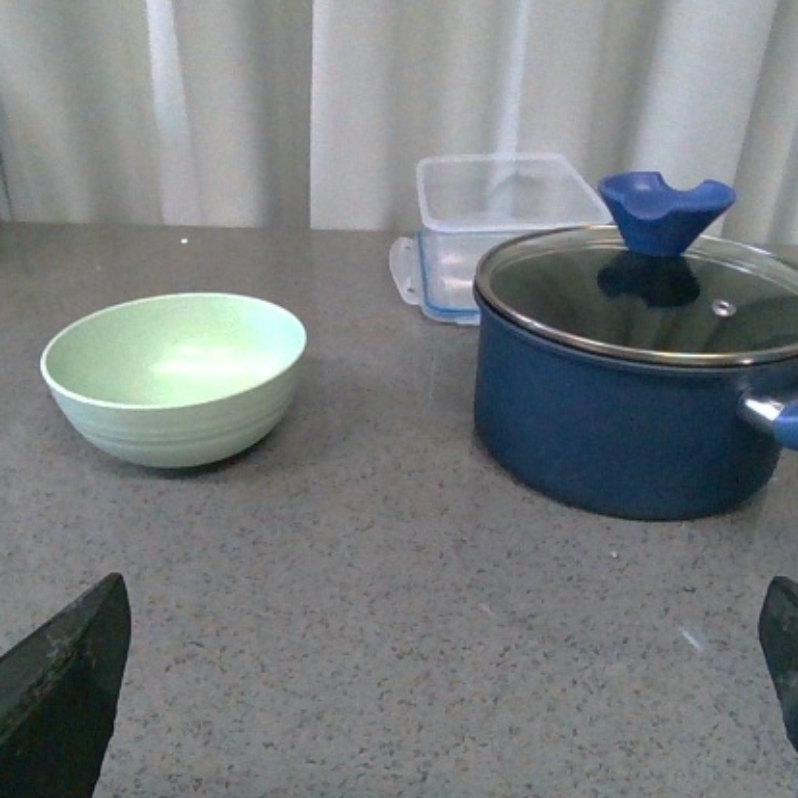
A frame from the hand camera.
1. Does the green bowl near (180, 380) lie on the left-hand or right-hand side of the gripper?
left
2. What's the forward offset of the green bowl near (180, 380) from the fingertips along the tool axis? [centimeters]
about 32.3 cm
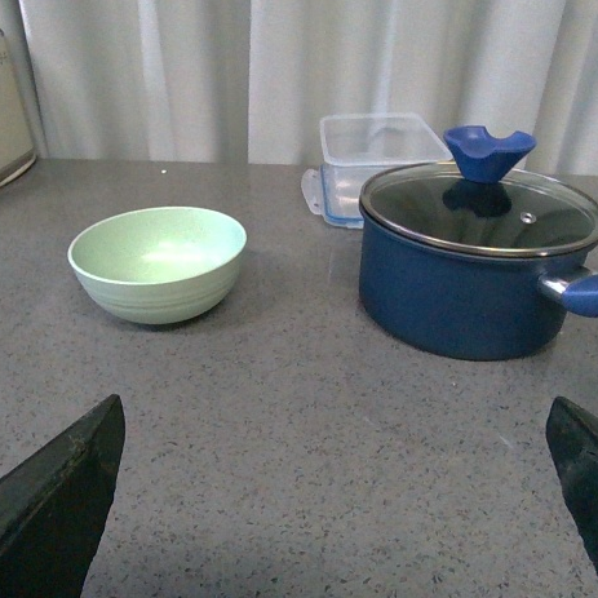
3. Does the green bowl near (160, 265) lie on the left-hand or right-hand side of the gripper?
left
4. What's the forward offset of the green bowl near (160, 265) from the fingertips along the tool axis? [centimeters]
about 32.2 cm
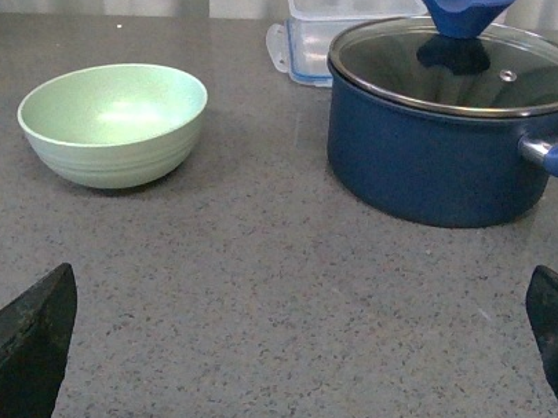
5. Does the green bowl near (109, 125) lie on the left-hand or right-hand side of the gripper?
left
6. What's the forward offset of the green bowl near (109, 125) from the fingertips along the tool axis? [centimeters]
about 32.1 cm
